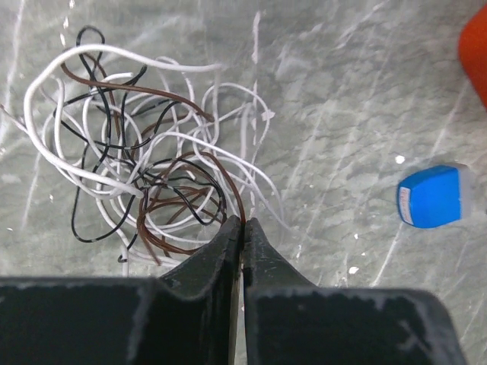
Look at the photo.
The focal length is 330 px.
Which horizontal direction should the small blue block at [434, 192] be moved so that it is in the centre of the image, not off to one side?
Answer:
left
If the gripper fingers can only open to 9 cm, is the small blue block at [434, 192] too wide to fit between them? (yes/no)
Answer:
No
